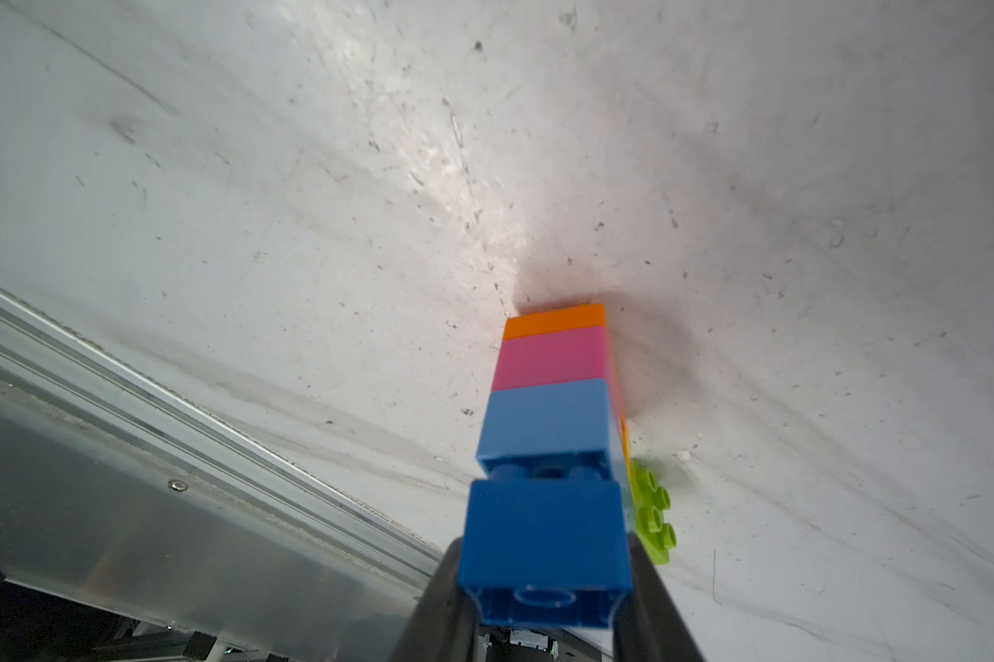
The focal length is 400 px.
- breadth of the dark blue lego brick located at <543, 572>: 0.030 m.
- the dark blue lego brick located at <543, 572> camera depth: 0.070 m.
